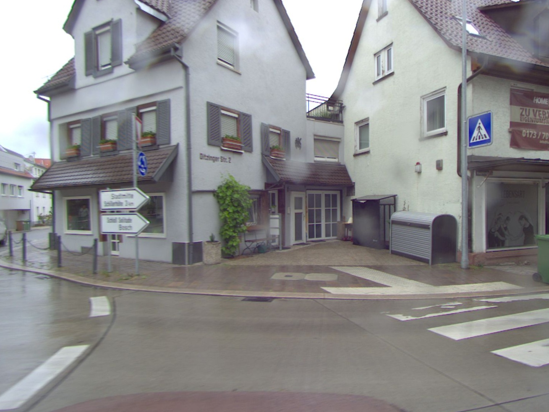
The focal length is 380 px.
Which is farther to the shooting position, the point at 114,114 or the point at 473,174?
the point at 114,114

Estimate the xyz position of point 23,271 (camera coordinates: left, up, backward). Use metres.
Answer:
(6.54, -1.66, -10.47)

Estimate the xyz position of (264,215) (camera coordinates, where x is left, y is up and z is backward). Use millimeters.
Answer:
(335, -334, -13550)

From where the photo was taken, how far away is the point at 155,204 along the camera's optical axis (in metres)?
11.3

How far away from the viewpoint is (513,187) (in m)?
10.5

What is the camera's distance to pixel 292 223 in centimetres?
1489

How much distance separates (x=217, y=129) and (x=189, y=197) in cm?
230

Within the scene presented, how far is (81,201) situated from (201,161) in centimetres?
532

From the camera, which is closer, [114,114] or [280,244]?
[114,114]

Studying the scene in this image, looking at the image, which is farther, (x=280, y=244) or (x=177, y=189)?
(x=280, y=244)

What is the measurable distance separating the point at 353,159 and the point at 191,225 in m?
8.05

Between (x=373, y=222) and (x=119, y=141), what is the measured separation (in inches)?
342

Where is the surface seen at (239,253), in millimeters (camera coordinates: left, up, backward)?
(1119, -1482, -12284)

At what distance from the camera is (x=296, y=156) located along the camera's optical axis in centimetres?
1542

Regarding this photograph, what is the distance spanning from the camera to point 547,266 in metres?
7.90

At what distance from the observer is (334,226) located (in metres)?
16.9

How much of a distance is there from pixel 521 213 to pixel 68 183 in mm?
13892

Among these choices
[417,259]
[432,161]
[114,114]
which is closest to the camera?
[417,259]

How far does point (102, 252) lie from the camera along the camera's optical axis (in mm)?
12916

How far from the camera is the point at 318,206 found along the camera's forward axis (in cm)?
1640

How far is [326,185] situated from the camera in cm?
1573

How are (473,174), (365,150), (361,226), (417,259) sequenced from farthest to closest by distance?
(365,150) → (361,226) → (417,259) → (473,174)

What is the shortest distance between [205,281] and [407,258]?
5.87 meters
